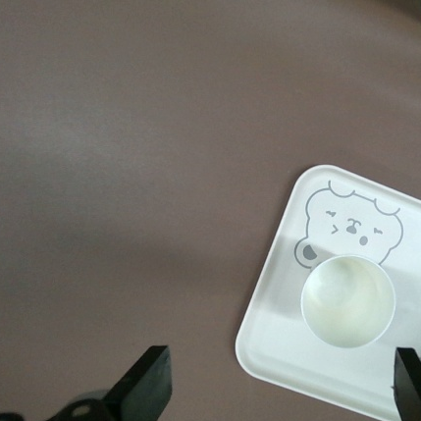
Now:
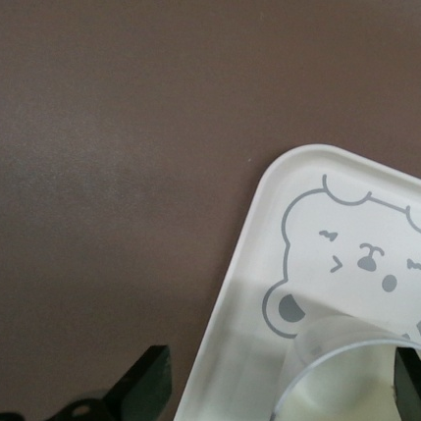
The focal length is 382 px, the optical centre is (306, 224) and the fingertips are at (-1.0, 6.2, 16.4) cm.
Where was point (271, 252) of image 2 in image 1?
[299, 222]
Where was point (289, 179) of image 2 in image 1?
[310, 182]
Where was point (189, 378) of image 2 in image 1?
[255, 287]
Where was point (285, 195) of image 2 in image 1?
[307, 191]
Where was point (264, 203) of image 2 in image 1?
[297, 195]
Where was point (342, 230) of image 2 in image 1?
[338, 211]
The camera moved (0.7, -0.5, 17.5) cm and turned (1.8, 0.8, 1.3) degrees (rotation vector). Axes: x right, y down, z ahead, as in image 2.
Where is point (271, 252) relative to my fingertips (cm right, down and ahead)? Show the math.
Match in image 1: (299, 222)
Lens distortion: small
Without the rotation = (299, 222) rotated by (-1.8, -0.8, -1.3) degrees = (294, 234)
Parallax in x = 294 - 271 = 23 px
Pixels from centre = 294 - 306 = -12 px
Depth = (focal length × move right - pixels from centre × move ahead) / parallax = (382 × 0.7 - (-12) × 17.5) / 23 = (267.4 - (-210)) / 23 = 477.4 / 23 = 20.8 cm
Right of the camera = (x - centre x) × depth / focal length = (271 - 306) × 20.8 / 382 = -1.9 cm
Down from the camera = (y - centre y) × depth / focal length = (252 - 224) × 20.8 / 382 = 1.5 cm
Offset = (right, down, depth) - fingertips = (-1.9, 1.5, 20.8) - (-1.0, 6.2, 16.4) = (-0.9, -4.7, 4.4) cm
Would closing now pinch that exact spot? no
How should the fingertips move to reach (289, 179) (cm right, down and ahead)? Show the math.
Match in image 1: (310, 182)
Lens distortion: small
Without the rotation = (310, 182) rotated by (-1.8, -0.8, -1.3) degrees = (304, 194)
Parallax in x = 304 - 289 = 15 px
Pixels from centre = 304 - 306 = -2 px
Depth = (focal length × move right - pixels from centre × move ahead) / parallax = (382 × 0.7 - (-2) × 17.5) / 15 = (267.4 - (-35)) / 15 = 302.4 / 15 = 20.2 cm
Right of the camera = (x - centre x) × depth / focal length = (289 - 306) × 20.2 / 382 = -0.9 cm
Down from the camera = (y - centre y) × depth / focal length = (179 - 224) × 20.2 / 382 = -2.4 cm
Offset = (right, down, depth) - fingertips = (-0.9, -2.4, 20.2) - (-1.0, 6.2, 16.4) = (0.1, -8.6, 3.8) cm
Would closing now pinch that exact spot? no
